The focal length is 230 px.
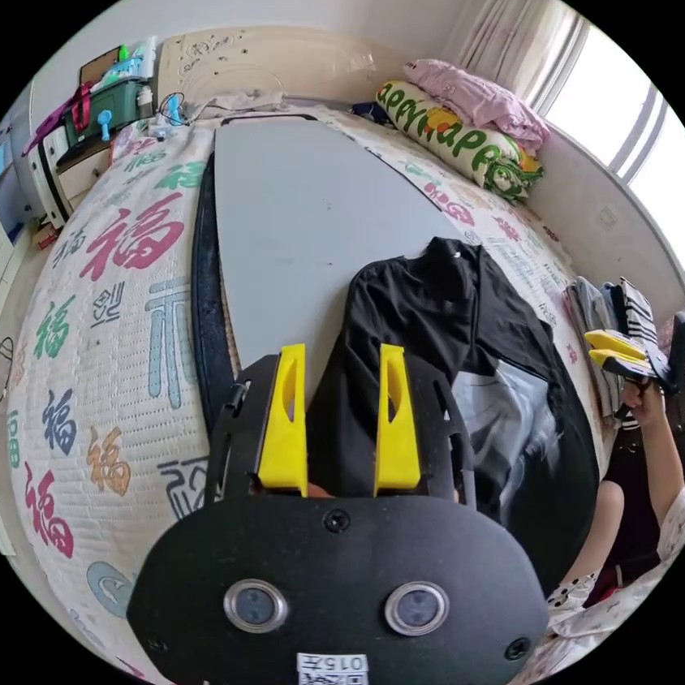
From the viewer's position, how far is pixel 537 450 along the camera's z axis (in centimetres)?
24.5

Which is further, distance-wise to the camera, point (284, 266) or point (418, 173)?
point (418, 173)

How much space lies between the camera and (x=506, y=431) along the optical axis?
0.819 ft

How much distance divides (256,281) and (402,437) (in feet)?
0.84

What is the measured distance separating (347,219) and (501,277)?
12.60 inches

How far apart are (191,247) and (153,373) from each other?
0.655 feet

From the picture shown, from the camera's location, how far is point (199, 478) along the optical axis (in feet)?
0.59

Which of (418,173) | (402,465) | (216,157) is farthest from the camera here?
(418,173)

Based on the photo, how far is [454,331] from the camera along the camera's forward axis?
0.28m

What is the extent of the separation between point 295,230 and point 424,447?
1.127ft

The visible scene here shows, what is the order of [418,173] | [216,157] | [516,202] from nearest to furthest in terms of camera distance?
[216,157] < [418,173] < [516,202]

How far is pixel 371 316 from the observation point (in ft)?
0.89

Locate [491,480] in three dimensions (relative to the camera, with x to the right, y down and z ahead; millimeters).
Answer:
(180, 166, 212)

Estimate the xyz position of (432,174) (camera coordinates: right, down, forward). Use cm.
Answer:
(36.4, -68.1, 73.7)

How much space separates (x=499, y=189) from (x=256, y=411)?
1489 millimetres

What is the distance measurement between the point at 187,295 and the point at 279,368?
0.24 meters

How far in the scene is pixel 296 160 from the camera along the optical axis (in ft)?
1.54

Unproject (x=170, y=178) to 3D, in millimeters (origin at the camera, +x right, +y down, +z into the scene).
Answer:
(-430, -409, 385)

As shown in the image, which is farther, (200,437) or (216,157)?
(216,157)

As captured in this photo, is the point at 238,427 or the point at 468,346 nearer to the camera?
the point at 238,427

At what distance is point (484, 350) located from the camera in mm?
288

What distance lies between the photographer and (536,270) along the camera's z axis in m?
0.58

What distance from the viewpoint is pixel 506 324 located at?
0.33 metres
